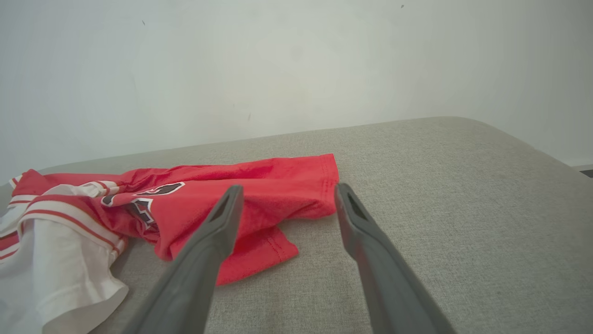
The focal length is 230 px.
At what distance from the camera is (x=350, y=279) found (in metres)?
0.182

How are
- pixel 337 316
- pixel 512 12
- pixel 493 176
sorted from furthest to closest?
pixel 512 12
pixel 493 176
pixel 337 316

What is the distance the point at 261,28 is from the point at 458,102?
0.524 meters

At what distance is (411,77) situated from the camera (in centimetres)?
55.2

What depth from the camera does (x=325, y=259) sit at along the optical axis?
0.648 ft

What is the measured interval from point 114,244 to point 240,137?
18.54 inches

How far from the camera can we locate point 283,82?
0.564 meters

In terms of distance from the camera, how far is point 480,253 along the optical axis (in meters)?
0.186

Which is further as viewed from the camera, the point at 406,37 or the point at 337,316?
the point at 406,37

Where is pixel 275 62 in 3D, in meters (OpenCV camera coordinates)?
(-0.052, -0.294, 0.542)

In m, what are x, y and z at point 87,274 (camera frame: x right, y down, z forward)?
(-0.164, 0.070, 0.168)

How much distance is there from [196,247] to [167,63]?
634 millimetres

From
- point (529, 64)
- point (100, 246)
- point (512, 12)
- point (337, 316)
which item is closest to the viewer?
point (337, 316)

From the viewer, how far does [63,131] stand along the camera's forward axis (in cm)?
63.0

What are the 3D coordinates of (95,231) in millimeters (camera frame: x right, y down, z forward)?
(-180, 42, 195)

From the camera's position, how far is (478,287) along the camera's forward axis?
0.165 metres

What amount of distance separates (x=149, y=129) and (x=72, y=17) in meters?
0.293

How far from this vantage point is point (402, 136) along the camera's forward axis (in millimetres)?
376

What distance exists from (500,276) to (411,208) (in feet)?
0.290

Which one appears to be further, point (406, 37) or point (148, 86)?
point (148, 86)

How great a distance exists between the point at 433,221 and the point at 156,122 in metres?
0.692

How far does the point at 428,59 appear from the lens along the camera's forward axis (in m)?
0.530

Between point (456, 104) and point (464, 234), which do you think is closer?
point (464, 234)
